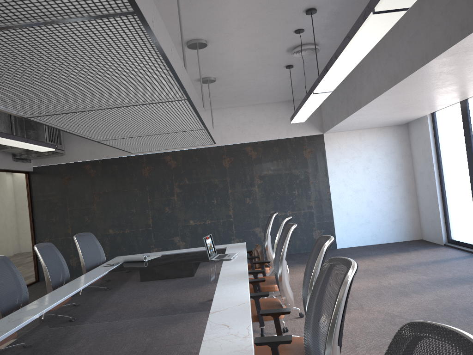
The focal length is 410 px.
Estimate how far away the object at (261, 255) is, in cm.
556.6
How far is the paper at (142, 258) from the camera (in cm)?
547.2
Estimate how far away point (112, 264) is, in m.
5.19
